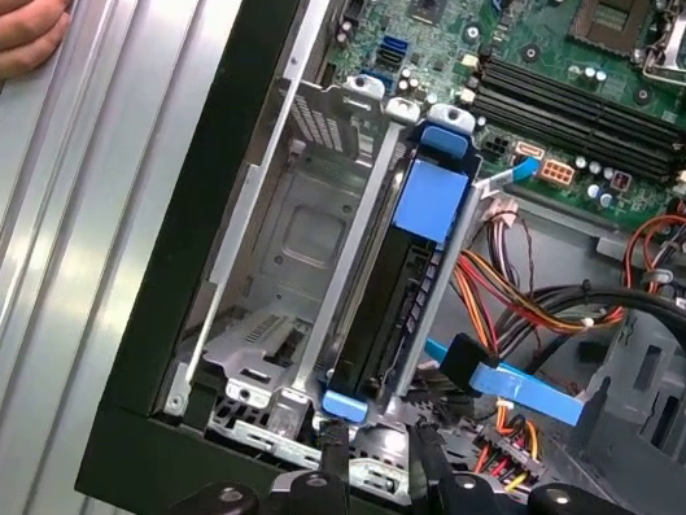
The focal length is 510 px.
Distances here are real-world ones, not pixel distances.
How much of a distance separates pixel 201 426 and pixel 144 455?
0.022m

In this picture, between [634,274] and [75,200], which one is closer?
[634,274]

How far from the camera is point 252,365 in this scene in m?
0.218

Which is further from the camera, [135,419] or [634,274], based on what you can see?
[634,274]

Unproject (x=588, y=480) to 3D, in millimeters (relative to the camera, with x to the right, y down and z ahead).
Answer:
(132, 120, 273)

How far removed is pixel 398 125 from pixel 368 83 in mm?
19

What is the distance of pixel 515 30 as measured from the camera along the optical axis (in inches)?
12.73

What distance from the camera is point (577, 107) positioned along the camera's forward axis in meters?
0.317

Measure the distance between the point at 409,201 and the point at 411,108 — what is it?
34 mm

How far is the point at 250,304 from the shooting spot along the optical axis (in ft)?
1.143

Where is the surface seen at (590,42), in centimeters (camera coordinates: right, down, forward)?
(15.5, -13.5, 31.8)

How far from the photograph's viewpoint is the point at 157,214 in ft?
1.162

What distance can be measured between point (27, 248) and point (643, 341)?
0.401 meters

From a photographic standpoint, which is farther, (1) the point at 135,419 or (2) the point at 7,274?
(2) the point at 7,274

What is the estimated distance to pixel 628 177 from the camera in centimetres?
31.8

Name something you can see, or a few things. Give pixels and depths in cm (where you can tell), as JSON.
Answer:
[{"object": "motherboard", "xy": [551, 57], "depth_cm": 32.3}, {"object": "disk", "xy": [393, 296], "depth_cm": 19.6}, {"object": "flat blue data cable", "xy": [512, 388]}]

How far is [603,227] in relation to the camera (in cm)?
33.5

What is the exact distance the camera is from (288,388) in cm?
19.6
